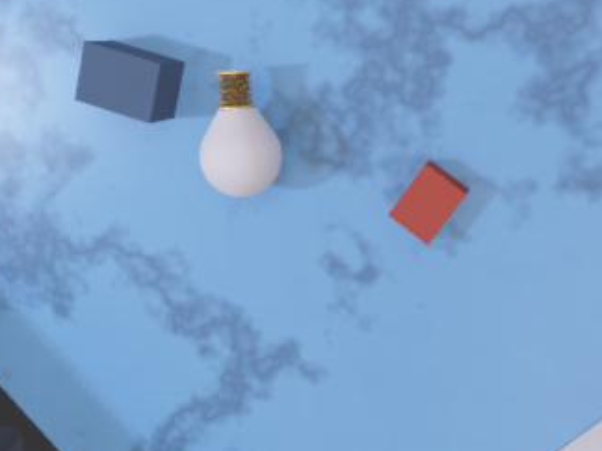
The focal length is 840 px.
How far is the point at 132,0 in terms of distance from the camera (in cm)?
40.4

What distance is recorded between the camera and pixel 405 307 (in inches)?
15.53

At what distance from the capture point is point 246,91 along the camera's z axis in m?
0.376

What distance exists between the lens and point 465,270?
1.250ft

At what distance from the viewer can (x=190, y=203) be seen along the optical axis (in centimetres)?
41.9

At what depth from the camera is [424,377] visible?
1.310ft

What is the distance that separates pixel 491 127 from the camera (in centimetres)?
36.3

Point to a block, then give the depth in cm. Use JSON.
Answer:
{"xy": [428, 201], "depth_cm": 36.7}

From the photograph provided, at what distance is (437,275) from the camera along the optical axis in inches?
15.20

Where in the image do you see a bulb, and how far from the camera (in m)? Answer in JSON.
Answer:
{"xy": [240, 141], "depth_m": 0.366}
